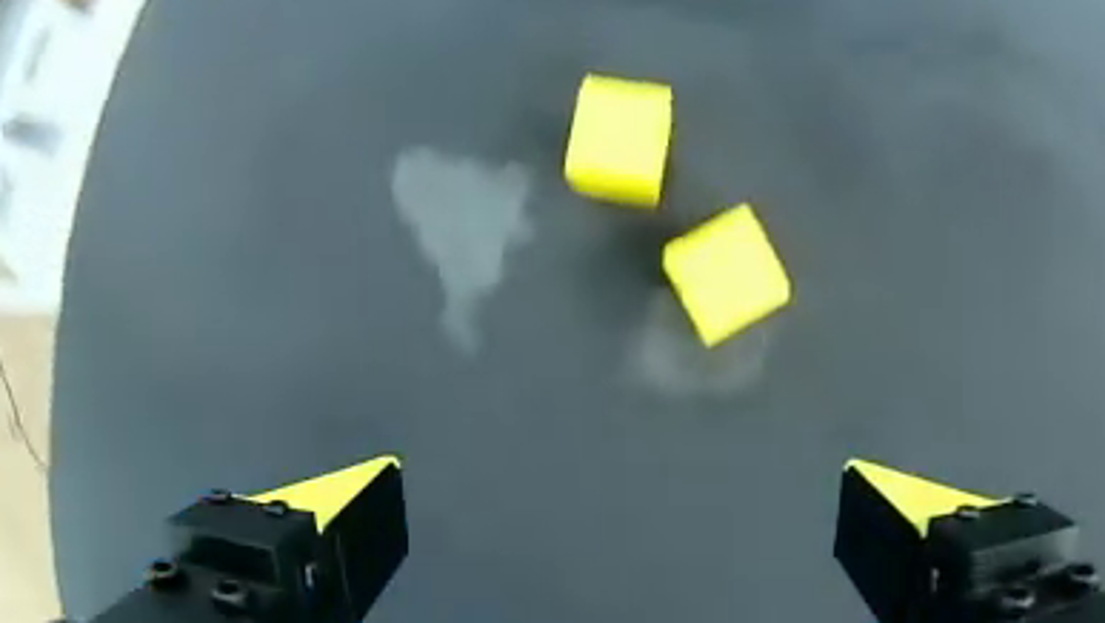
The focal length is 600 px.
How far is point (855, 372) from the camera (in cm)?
20.6
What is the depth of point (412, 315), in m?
0.224
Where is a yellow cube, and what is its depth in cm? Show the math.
Location: (726, 278)
Edge pixels: (701, 227), (751, 321)
Size in the image = √((751 − 701)² + (321 − 227)²) = 106 px
Real size ≈ 3.3 cm
Distance from the camera = focal length × real size / size in the image = 600 × 3.3 / 106 = 18.7 cm
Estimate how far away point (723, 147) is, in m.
0.220
